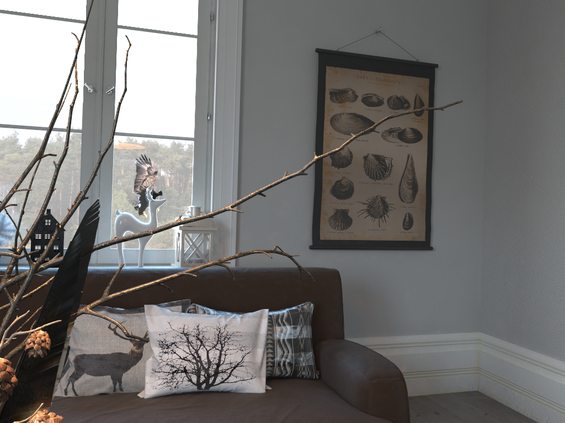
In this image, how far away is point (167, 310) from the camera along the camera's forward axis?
1739 millimetres

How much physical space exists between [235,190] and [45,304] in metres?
2.17

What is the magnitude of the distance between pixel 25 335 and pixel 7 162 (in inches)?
39.4

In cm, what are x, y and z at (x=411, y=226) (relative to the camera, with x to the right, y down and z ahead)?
(77, 11, 293)

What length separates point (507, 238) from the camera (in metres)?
2.91

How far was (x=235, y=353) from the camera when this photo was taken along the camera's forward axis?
5.58 ft

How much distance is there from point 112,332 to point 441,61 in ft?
8.11

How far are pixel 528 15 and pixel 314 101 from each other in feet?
4.34

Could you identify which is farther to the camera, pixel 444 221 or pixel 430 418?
pixel 444 221

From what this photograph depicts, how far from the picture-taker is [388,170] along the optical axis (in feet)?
9.46

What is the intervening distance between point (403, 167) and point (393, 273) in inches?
25.0

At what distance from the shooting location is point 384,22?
9.60ft

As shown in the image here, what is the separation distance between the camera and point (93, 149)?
98.2 inches

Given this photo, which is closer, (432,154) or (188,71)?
(188,71)

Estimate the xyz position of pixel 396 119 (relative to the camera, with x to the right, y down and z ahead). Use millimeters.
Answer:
(675, -525, 2897)

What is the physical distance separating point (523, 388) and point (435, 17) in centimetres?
224

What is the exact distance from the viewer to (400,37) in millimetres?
2955

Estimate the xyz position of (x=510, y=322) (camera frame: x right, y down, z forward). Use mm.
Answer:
(1332, 669, 2864)

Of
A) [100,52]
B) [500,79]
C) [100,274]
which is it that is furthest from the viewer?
[500,79]

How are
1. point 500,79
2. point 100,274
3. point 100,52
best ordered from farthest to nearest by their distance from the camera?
point 500,79, point 100,52, point 100,274

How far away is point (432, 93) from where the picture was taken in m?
2.97

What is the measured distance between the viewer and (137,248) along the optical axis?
2560mm

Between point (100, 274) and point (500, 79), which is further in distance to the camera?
point (500, 79)
